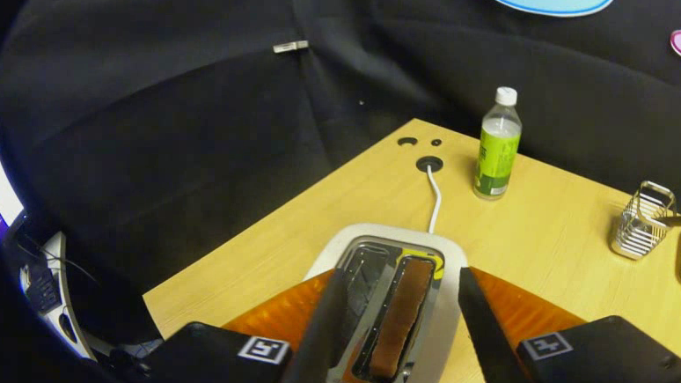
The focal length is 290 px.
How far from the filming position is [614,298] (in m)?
0.232

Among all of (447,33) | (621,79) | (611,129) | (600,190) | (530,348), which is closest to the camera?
(530,348)

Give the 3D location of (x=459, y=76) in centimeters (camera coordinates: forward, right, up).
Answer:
(53.8, 25.1, 28.6)

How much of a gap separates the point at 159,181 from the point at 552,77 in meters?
0.920

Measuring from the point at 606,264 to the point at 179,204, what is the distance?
92.6cm

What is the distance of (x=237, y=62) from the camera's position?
65.0 cm

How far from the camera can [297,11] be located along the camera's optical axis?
67.0 centimetres

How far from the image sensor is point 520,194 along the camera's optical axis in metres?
0.431

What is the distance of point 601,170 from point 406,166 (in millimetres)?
420

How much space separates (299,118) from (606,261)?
852 mm

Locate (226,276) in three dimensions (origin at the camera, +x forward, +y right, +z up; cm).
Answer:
(41.2, -18.4, -15.3)

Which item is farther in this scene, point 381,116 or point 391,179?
point 381,116

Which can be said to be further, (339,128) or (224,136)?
(339,128)

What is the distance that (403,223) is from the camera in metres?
0.435

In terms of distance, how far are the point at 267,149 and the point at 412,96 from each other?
0.439 meters

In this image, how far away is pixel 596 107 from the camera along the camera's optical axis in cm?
34.5

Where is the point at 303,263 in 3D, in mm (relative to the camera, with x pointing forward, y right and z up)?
(413, -57, -121)

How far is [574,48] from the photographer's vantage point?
31.0 centimetres

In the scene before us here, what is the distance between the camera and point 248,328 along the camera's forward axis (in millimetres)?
95

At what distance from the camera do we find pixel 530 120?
476mm

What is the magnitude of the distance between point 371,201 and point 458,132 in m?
0.333

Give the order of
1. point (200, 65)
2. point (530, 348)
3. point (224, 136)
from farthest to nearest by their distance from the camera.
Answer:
1. point (224, 136)
2. point (200, 65)
3. point (530, 348)

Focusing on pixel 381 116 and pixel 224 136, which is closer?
pixel 224 136
